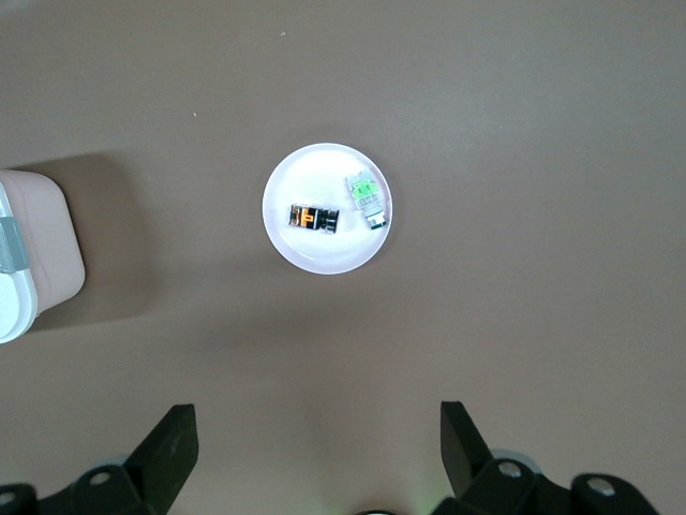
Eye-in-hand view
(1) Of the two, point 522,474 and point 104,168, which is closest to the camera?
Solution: point 522,474
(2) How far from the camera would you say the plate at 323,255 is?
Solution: 0.610 m
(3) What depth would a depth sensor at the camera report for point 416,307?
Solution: 0.621 m
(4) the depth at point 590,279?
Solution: 0.594 m
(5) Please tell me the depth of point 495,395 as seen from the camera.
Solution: 0.638 m
